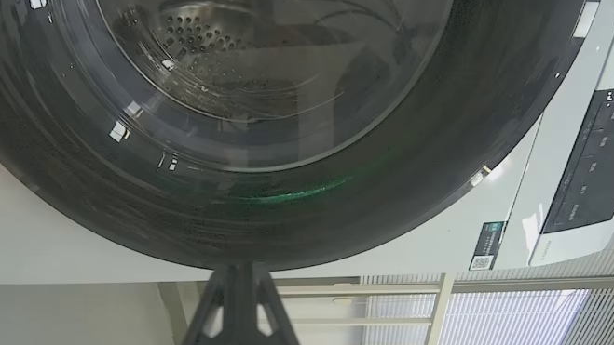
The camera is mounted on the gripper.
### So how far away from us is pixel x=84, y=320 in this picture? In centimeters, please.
102.6 cm

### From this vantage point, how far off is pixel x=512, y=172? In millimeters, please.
430 mm

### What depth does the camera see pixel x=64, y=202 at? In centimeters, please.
39.1 cm

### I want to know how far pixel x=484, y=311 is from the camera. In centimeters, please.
179.6 cm

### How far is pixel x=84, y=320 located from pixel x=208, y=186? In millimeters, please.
815 mm

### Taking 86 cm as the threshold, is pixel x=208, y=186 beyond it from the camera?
no

